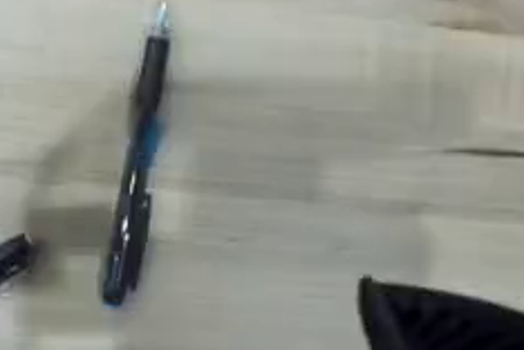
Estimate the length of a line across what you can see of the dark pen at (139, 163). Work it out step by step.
Real size ≈ 14.3 cm
Edges: (116, 306), (166, 8)
Size in the image = √((166 - 116)² + (306 - 8)²) = 302 px
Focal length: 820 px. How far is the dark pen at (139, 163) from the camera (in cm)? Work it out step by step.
Distance = focal length · real size / size in the image = 820 · 14.3 / 302 = 38.8 cm
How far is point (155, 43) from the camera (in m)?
0.381
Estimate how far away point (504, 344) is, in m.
0.169
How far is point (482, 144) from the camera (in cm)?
40.6
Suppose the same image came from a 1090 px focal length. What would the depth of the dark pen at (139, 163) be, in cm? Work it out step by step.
Distance = focal length · real size / size in the image = 1090 · 14.3 / 302 = 51.6 cm
